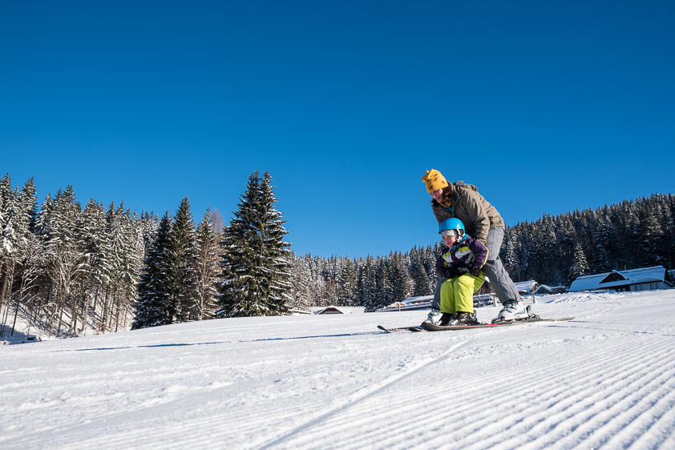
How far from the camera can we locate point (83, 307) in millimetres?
35946

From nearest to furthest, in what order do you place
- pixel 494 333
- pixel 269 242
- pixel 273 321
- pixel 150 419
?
pixel 150 419 → pixel 494 333 → pixel 273 321 → pixel 269 242

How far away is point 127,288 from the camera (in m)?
43.8

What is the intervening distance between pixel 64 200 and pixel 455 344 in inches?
2578

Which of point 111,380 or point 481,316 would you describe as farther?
point 481,316

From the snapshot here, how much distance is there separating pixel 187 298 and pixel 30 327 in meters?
18.5

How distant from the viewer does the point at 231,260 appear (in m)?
22.0

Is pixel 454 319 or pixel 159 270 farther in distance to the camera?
pixel 159 270

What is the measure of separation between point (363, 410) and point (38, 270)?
46.0m

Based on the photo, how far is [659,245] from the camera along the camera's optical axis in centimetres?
6496

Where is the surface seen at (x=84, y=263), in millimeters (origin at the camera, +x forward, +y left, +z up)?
(35879, 24785, -3772)

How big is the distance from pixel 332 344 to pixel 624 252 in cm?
9161

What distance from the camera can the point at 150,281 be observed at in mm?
28997

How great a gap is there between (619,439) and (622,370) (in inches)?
29.8

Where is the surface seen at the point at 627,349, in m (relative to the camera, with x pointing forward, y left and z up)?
(1.68, -1.35, -0.58)

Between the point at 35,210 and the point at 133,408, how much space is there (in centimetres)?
6766

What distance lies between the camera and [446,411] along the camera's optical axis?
0.91 m

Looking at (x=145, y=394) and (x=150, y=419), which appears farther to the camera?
(x=145, y=394)

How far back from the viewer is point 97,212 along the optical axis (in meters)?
43.0

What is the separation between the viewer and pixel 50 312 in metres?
37.3

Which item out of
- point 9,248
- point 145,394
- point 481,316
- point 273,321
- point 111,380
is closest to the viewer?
point 145,394

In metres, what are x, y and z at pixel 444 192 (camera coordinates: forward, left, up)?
(4.29, -1.27, 0.38)

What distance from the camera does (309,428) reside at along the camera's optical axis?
0.83 m
